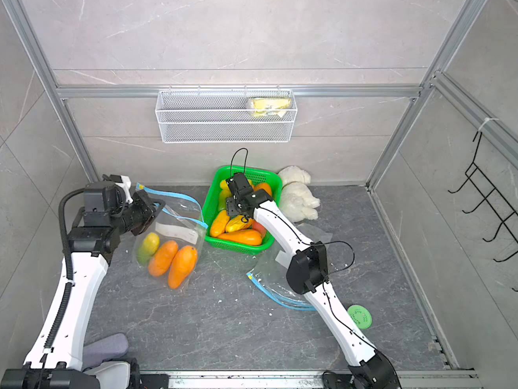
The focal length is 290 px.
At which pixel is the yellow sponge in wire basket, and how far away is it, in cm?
(262, 107), 86.9 cm
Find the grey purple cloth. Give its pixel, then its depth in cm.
(115, 346), 79.6 cm
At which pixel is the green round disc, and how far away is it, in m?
(364, 320), 0.822 m
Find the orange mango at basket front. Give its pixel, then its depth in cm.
(253, 238), 96.2 cm
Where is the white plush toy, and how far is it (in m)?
(299, 203), 1.024 m
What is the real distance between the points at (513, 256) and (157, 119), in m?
0.985
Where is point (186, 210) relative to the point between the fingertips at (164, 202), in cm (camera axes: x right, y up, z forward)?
4.9, -1.9, 6.3
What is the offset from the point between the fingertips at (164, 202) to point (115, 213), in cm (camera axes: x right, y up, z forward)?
-7.0, -2.5, -15.8
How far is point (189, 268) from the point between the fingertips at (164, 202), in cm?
24.5
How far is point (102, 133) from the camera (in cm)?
107.9
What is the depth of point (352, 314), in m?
0.834
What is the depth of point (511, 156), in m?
0.647
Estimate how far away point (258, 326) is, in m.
0.860
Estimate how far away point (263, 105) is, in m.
0.871
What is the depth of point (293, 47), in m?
0.847
